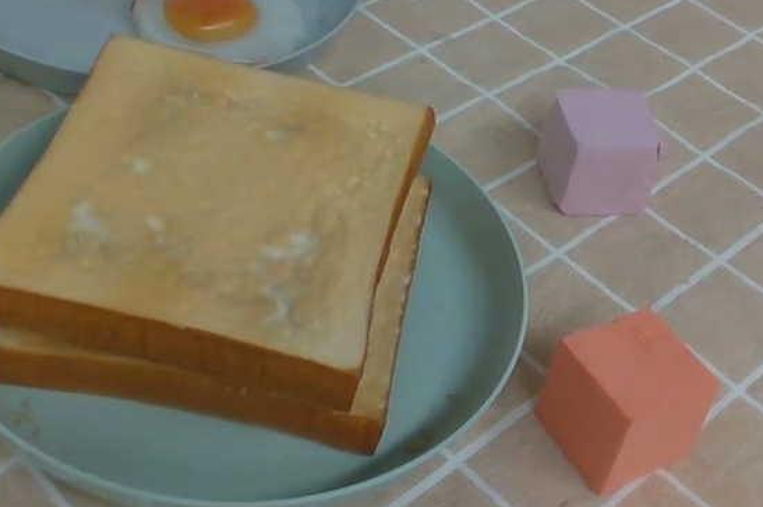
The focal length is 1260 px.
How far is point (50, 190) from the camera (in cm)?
37.8
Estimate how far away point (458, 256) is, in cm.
43.9
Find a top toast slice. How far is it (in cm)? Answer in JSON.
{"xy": [182, 248], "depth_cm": 36.8}
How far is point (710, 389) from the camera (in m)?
0.373
